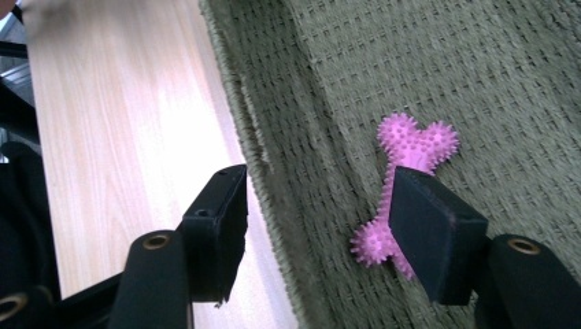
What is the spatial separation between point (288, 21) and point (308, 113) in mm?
101

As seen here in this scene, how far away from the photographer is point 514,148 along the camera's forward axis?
0.233 meters

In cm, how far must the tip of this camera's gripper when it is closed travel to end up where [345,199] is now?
14.2

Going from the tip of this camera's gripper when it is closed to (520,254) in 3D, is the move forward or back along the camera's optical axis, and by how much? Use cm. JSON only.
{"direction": "back", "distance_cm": 4.9}

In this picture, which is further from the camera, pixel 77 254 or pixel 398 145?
pixel 77 254

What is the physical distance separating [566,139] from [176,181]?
0.329 metres

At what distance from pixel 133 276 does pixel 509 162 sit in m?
0.268

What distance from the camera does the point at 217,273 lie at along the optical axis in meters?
0.072

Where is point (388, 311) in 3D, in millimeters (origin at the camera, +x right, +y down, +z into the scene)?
(75, 112, 224)

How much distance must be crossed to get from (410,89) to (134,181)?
272 mm

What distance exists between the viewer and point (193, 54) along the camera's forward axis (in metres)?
0.313

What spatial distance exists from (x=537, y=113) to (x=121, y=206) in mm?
376

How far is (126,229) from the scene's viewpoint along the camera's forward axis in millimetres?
283

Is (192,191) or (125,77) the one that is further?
(125,77)

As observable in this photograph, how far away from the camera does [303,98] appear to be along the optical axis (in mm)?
275

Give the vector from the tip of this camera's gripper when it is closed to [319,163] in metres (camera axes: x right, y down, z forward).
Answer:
(0.017, -0.007, 0.146)

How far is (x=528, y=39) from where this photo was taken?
0.251 metres

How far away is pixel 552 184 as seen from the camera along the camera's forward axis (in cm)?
22.3

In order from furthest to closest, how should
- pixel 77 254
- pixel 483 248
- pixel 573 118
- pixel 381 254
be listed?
pixel 77 254, pixel 573 118, pixel 381 254, pixel 483 248

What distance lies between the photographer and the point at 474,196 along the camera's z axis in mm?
230

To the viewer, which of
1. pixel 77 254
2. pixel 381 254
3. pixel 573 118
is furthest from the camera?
pixel 77 254

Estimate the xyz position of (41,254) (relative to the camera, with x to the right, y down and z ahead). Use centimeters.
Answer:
(-30.1, 10.9, 35.9)

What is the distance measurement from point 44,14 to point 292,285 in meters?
0.454

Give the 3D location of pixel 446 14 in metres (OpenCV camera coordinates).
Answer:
(0.141, -0.135, 0.267)

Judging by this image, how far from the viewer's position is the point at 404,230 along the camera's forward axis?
0.092m

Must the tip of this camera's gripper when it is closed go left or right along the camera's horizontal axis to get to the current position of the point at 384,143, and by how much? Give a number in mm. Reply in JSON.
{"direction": "right", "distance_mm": 64}

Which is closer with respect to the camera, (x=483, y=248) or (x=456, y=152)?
(x=483, y=248)
